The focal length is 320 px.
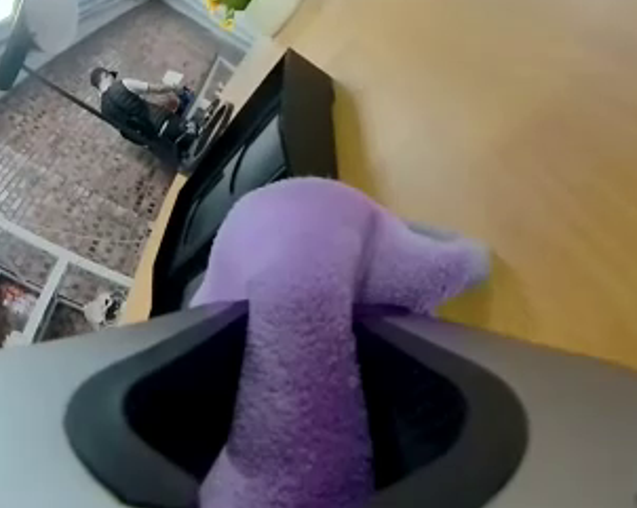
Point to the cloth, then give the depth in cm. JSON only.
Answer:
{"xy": [296, 310], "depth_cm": 9.6}

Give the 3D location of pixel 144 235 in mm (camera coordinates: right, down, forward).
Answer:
(-1455, -94, 2515)

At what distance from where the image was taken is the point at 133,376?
0.063m

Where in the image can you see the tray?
[254,129]

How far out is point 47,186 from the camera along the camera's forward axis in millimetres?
2044

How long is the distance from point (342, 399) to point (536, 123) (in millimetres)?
110

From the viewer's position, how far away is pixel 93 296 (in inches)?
80.73

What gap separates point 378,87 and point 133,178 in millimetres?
3073

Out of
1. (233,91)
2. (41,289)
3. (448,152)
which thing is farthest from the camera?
(41,289)

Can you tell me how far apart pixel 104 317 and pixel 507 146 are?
6.405 feet

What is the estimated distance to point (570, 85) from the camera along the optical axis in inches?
3.30

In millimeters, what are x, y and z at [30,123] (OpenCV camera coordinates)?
(-2576, -961, 2046)

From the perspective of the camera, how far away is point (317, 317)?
0.098 metres

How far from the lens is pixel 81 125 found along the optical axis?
2.407m

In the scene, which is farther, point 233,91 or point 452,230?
point 233,91

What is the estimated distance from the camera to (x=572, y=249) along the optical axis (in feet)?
0.262

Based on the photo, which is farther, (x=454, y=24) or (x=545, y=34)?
(x=454, y=24)

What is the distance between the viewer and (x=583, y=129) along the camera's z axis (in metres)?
0.080

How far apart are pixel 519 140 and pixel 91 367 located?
14.0 centimetres
